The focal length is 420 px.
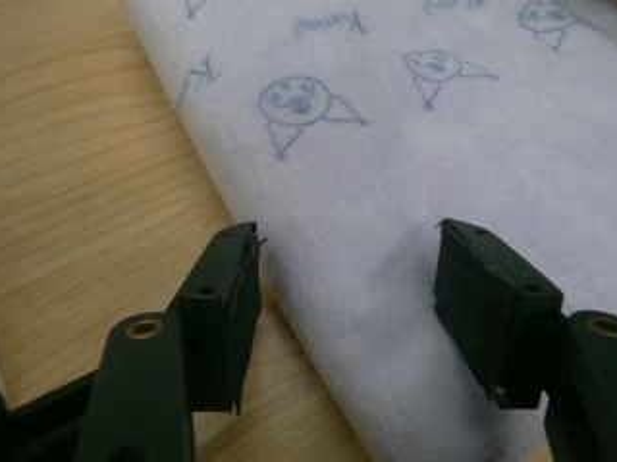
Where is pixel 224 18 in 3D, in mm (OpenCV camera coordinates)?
(-24, -61, 118)

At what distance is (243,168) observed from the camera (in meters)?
0.100

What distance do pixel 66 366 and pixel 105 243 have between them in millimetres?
35

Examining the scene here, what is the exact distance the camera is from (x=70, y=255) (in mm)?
118

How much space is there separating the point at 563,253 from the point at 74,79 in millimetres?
166

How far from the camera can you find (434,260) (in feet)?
0.317

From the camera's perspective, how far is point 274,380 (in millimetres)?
107

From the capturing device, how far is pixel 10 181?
12.8 centimetres

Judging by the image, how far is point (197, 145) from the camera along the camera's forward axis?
11.1cm

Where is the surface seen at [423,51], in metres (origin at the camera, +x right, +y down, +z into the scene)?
(0.036, -0.056, 0.130)

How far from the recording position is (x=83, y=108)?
14.5 cm

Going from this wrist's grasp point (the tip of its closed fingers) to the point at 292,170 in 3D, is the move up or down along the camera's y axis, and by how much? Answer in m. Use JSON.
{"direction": "up", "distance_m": 0.021}

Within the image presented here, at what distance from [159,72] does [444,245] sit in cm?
9.7

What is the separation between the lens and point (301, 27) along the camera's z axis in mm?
120

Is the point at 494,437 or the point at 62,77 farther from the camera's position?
the point at 62,77

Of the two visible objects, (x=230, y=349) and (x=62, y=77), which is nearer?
(x=230, y=349)

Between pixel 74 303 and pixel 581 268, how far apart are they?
128mm

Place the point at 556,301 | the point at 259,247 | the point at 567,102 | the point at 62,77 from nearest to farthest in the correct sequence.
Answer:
the point at 556,301
the point at 259,247
the point at 567,102
the point at 62,77

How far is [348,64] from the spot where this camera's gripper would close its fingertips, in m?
0.053

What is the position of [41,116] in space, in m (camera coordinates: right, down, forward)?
(-0.092, -0.039, 0.141)

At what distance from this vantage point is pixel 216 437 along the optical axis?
0.325 ft

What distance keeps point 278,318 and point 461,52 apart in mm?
99

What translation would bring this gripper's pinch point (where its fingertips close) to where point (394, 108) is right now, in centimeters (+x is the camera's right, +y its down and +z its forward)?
(1.4, -4.0, 0.1)

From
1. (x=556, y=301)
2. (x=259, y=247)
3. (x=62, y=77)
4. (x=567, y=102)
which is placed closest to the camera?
(x=556, y=301)

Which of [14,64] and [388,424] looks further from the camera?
[14,64]

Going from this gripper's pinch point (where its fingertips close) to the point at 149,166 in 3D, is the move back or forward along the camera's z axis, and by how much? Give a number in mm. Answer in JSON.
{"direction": "forward", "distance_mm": 23}

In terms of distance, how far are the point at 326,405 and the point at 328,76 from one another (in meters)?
0.086
